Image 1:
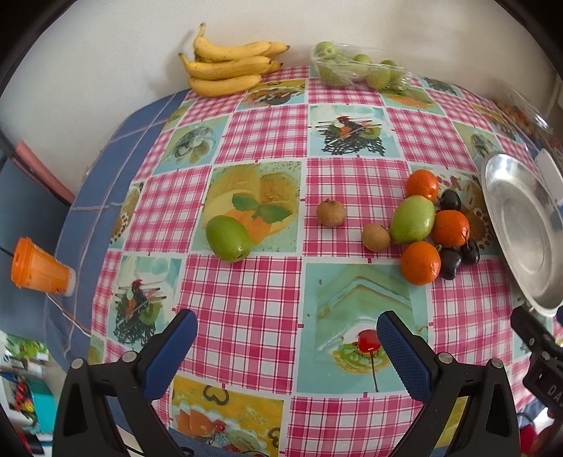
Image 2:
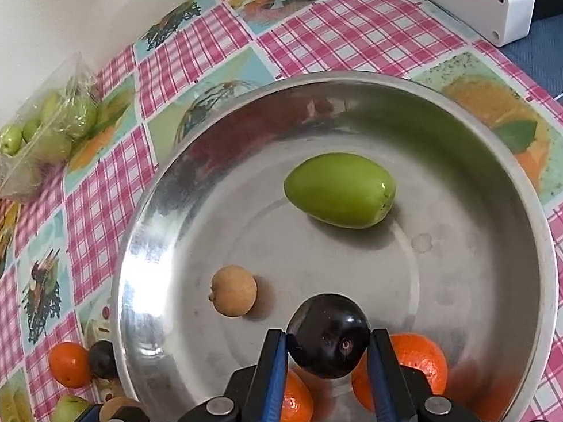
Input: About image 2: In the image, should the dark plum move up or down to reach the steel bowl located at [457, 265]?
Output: up
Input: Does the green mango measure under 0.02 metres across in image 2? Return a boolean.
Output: False
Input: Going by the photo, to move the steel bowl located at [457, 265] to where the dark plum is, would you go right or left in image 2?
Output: left
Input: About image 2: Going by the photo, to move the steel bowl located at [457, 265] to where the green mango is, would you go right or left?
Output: left
